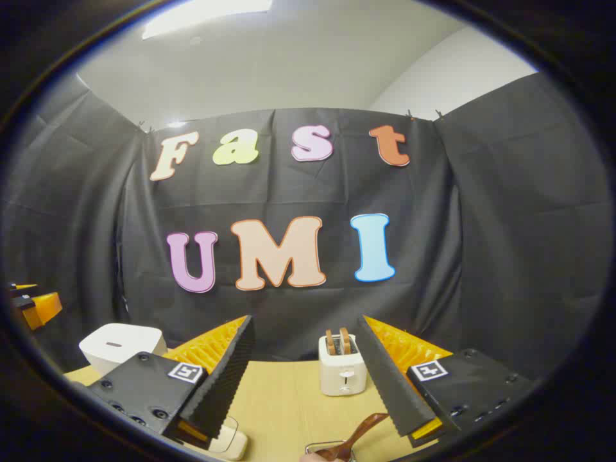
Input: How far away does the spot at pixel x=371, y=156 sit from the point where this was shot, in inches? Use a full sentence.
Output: The camera is separated from the spot at pixel x=371, y=156 by 35.2 in.
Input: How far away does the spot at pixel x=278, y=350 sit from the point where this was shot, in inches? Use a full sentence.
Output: The camera is separated from the spot at pixel x=278, y=350 by 29.5 in.
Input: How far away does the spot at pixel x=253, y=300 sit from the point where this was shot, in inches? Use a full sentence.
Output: The camera is separated from the spot at pixel x=253, y=300 by 30.7 in.
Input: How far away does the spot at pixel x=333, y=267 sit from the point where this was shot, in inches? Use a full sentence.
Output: The camera is separated from the spot at pixel x=333, y=267 by 31.8 in.
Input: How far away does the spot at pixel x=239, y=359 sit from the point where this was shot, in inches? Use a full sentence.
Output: The camera is separated from the spot at pixel x=239, y=359 by 3.9 in.
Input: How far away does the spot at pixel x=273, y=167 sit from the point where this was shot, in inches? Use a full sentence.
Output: The camera is separated from the spot at pixel x=273, y=167 by 34.5 in.
